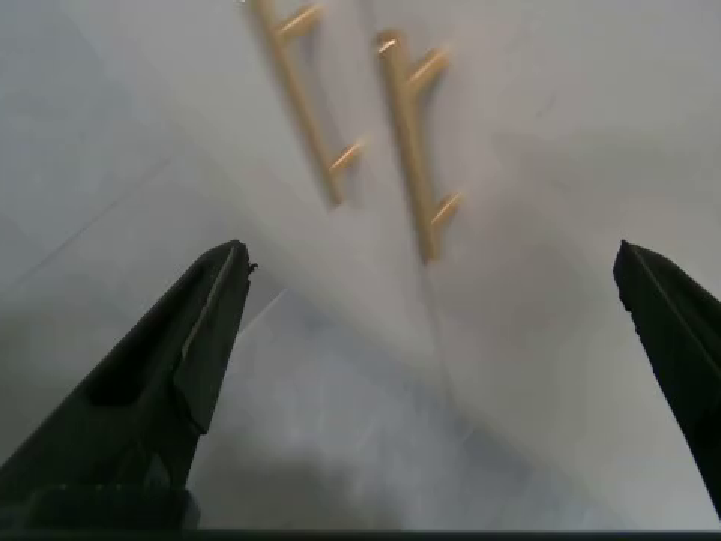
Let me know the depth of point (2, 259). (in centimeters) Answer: 62.7
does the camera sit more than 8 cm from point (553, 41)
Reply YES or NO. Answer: YES
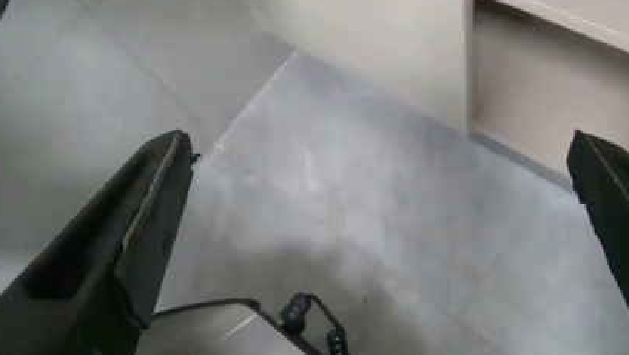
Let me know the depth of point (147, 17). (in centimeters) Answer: 77.5
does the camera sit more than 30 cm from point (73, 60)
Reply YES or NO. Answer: YES
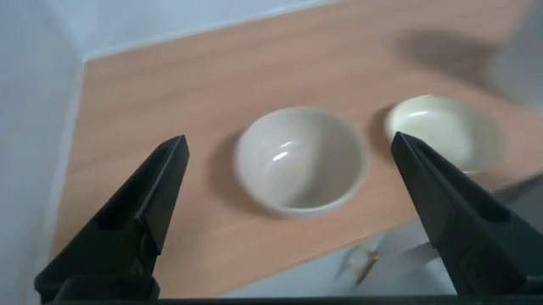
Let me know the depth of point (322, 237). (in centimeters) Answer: 30.3
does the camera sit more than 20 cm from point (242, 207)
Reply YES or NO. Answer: YES
